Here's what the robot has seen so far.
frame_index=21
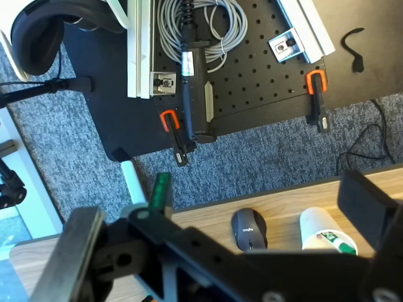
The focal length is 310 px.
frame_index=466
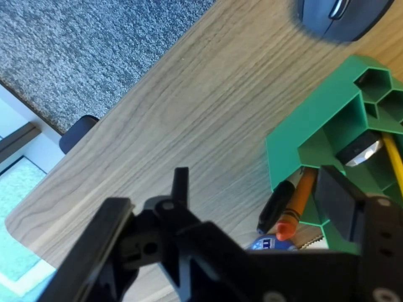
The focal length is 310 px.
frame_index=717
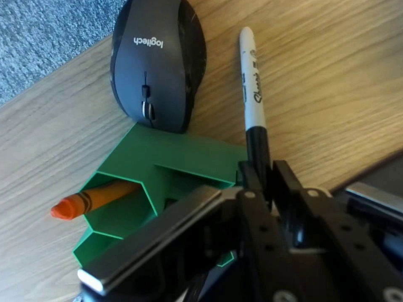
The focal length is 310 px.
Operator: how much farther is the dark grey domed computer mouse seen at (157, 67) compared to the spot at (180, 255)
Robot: 4 inches
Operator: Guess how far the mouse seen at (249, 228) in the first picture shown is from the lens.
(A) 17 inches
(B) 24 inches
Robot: B
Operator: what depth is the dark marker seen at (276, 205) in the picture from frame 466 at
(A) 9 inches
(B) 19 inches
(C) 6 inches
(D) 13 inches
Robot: A
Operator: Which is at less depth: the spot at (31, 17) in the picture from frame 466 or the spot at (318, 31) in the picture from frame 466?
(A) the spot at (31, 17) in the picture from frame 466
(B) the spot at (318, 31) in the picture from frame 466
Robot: B
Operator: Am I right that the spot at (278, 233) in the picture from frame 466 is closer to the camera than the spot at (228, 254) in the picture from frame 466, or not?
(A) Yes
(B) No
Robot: B
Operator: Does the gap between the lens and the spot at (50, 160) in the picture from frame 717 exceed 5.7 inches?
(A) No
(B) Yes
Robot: B
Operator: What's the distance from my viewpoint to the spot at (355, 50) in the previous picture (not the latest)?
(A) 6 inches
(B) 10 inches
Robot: B
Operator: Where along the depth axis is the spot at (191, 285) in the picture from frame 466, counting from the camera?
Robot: 4 inches
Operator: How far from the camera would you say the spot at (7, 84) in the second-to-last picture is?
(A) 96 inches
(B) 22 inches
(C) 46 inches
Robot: C
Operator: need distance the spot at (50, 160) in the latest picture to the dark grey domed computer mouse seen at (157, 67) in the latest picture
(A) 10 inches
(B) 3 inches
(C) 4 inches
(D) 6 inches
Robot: D
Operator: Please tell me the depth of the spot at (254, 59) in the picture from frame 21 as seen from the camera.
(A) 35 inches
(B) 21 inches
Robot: B
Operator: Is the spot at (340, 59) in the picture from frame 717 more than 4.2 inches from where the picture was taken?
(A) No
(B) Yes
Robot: B
